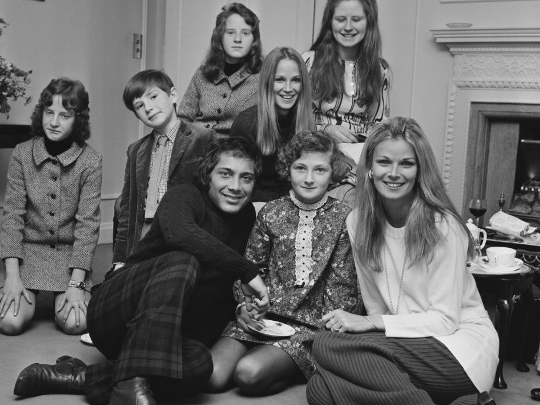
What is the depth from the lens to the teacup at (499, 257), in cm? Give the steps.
Opposite edges: (486, 256), (515, 256)
True size across the line of sight ≈ 10.5 cm
Size in the image = 515 − 486 = 29 px
Focal length ≈ 750 px
Distance = focal length × true size / size in the image = 750 × 10.5 / 29 = 271.6 cm
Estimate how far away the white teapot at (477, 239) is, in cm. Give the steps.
Opposite edges: (468, 218), (480, 256)
True size across the line of sight ≈ 15.6 cm
Size in the image = √((480 − 468)² + (256 − 218)²) = 40 px
Distance = focal length × true size / size in the image = 750 × 15.6 / 40 = 292.5 cm
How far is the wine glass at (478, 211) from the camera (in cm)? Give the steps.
Opposite edges: (484, 199), (477, 226)
True size across the line of sight ≈ 11.6 cm
Size in the image = √((484 − 477)² + (226 − 199)²) = 28 px
Distance = focal length × true size / size in the image = 750 × 11.6 / 28 = 310.7 cm
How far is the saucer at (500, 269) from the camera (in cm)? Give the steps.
Opposite edges: (476, 266), (523, 266)
True size across the line of sight ≈ 16.8 cm
Size in the image = 523 − 476 = 47 px
Distance = focal length × true size / size in the image = 750 × 16.8 / 47 = 268.1 cm
